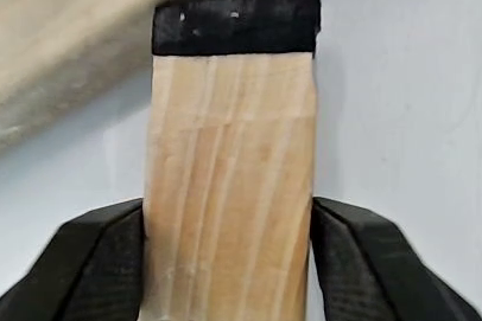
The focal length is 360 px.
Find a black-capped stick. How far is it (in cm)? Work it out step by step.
Position in the image: (232, 128)
Edges: (145, 210), (309, 218)
Span in pixels = sqrt((309 - 145)**2 + (218 - 210)**2) = 164 px
Physical span ~ 3.8 cm
Depth = focal length * physical span / span in pixels = 360 * 3.8 / 164 = 8.3 cm
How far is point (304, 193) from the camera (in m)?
0.081
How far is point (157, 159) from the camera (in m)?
0.084
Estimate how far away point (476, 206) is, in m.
0.094
